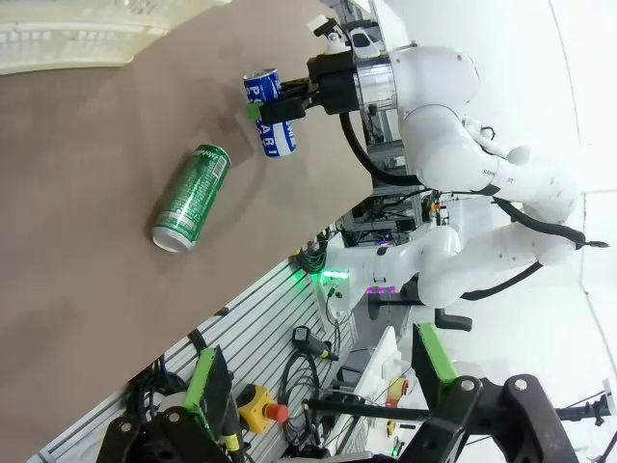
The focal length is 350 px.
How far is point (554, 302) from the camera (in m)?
3.434
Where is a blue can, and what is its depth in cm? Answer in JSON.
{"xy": [278, 139], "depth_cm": 53.0}
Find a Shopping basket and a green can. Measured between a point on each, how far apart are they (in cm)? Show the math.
Shopping basket: pixel (88, 43), depth ≈ 24.4 cm
Green can: pixel (192, 196), depth ≈ 38.3 cm
Offset in the image plane ≈ 15.2 cm
Depth offset = 38.3 - 24.4 = 13.9 cm
Distance = sqrt(offset in the image plane^2 + depth offset^2) = sqrt(15.2^2 + 13.9^2) = 20.6 cm
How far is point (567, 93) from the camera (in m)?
2.970
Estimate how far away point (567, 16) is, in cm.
258.7
